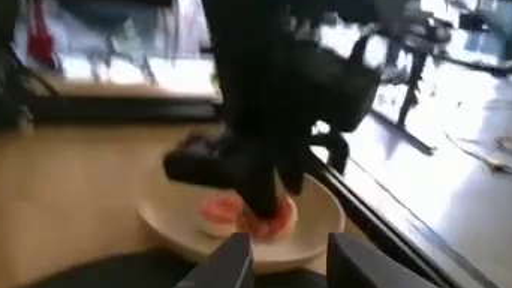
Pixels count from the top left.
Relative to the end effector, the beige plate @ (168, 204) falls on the left.
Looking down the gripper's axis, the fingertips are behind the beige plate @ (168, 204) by 313 millimetres.
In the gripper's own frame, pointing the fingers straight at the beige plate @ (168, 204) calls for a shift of 88 millimetres to the left and 134 millimetres down.
